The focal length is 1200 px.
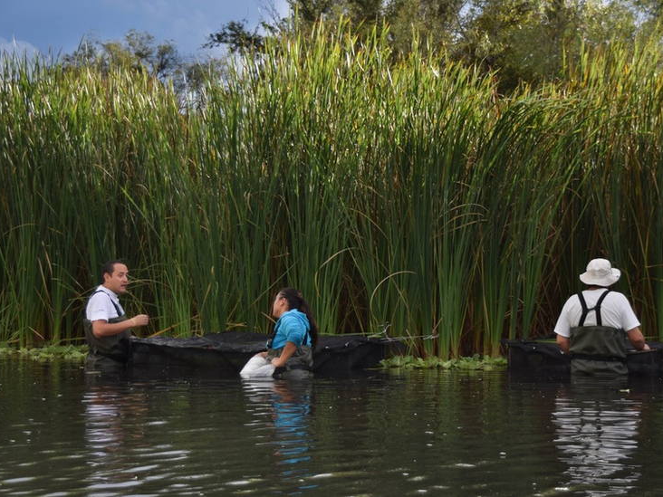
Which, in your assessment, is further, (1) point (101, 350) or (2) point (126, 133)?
(2) point (126, 133)

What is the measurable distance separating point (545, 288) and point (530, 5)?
2897cm

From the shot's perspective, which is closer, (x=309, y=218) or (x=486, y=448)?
(x=486, y=448)

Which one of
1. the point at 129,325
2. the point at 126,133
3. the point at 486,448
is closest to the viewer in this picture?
the point at 486,448

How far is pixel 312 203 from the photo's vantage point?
1284 centimetres

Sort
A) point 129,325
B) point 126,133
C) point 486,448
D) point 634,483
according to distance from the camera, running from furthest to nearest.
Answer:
point 126,133 > point 129,325 > point 486,448 > point 634,483

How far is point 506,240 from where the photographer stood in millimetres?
12925

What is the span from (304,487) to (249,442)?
149 cm

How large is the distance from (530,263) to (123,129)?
5.65 meters

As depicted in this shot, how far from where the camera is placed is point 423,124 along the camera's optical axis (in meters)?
12.7

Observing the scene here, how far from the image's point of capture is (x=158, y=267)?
1442 centimetres

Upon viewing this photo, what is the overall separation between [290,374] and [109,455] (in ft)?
16.4

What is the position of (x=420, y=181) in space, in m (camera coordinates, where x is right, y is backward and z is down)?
(0.95, -12.66, -0.71)

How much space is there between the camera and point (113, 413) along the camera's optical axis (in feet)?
27.2

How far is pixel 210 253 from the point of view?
13.1 m

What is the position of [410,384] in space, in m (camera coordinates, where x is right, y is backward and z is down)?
(0.71, -10.70, 1.22)

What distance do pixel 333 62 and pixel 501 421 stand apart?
20.7 ft

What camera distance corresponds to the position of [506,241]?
507 inches

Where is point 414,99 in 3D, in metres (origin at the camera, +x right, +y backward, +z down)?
(0.89, -12.88, -1.61)

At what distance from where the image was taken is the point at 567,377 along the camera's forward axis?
11.6 m

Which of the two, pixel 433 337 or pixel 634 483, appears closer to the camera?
pixel 634 483

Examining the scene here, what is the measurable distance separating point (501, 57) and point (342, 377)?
92.4 feet

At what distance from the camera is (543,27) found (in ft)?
120
